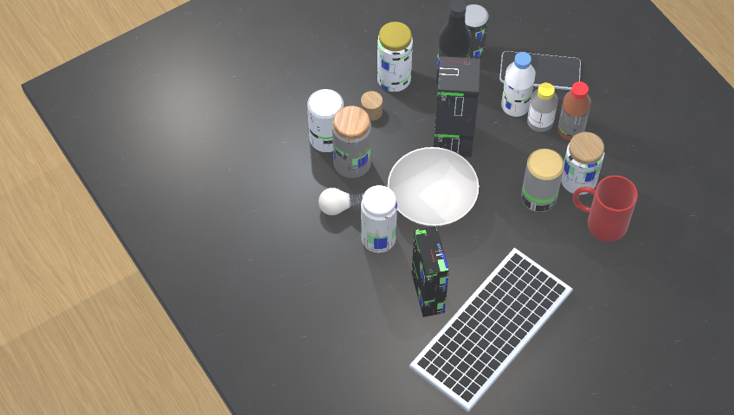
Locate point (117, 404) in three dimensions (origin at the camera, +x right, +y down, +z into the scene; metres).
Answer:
(-0.556, 0.439, 3.239)

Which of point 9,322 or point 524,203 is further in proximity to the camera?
point 9,322

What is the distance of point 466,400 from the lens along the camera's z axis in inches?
97.29

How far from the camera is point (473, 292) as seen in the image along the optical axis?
2.591 meters

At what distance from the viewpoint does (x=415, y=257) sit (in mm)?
2511

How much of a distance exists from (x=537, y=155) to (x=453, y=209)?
0.192 meters

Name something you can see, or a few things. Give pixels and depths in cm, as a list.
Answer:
- can [542,180]: 257.3 cm
- bulb [338,201]: 263.3 cm

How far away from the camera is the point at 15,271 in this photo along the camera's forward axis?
11.172 ft

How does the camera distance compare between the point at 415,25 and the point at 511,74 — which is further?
the point at 415,25

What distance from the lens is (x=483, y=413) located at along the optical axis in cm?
247.6

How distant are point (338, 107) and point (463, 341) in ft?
1.589

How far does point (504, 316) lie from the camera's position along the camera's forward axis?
8.362 ft

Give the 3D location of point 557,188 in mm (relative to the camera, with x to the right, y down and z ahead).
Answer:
(344, -34, 2623)

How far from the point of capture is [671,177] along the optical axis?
271.1 cm

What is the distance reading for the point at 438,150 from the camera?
8.830ft

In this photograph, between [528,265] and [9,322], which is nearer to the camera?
[528,265]

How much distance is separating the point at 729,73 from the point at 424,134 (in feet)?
4.105

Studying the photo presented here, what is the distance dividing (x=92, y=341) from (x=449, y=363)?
43.95 inches
